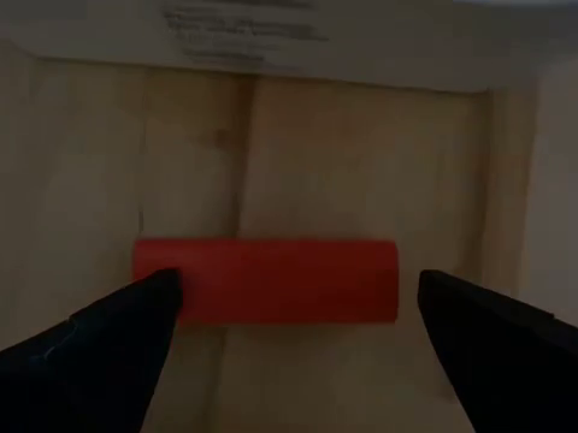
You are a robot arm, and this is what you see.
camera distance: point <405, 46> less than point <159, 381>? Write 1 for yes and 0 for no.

1

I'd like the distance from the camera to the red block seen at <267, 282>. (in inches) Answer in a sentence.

The distance between the lens and the red block seen at <267, 282> is 4.2 inches.

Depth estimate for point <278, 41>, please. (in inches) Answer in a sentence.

From where the picture was taken, point <278, 41> is about 3.6 inches away.

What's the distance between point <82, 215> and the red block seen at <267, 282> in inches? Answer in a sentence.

As the crow flies, point <82, 215> to the red block seen at <267, 282> is 2.3 inches.

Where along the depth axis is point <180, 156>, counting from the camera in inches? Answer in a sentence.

The distance between the lens and point <180, 156> is 4.5 inches.

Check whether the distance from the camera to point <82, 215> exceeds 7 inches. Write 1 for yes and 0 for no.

0

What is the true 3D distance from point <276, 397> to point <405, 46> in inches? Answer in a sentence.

The Euclidean distance from point <276, 397> to point <405, 46> measures 4.0 inches.

